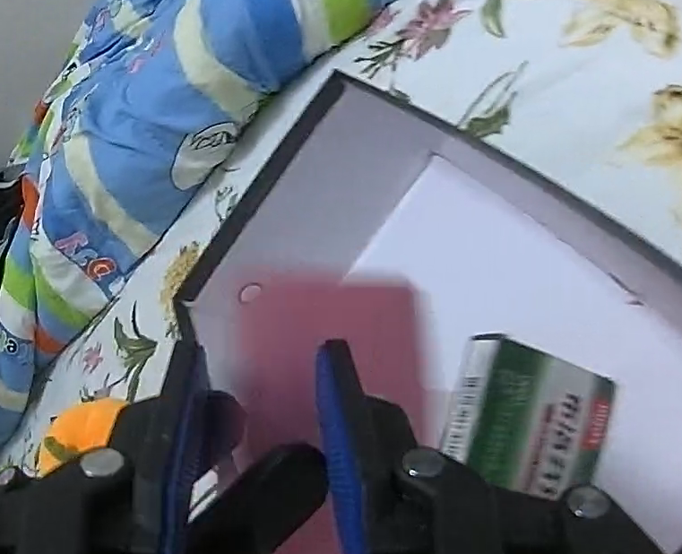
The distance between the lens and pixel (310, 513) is 4.2 inches.
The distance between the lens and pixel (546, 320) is 11.8 inches.
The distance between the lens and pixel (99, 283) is 29.9 inches.
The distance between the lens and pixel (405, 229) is 16.0 inches.
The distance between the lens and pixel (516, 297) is 12.6 inches.
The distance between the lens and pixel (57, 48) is 42.3 inches.
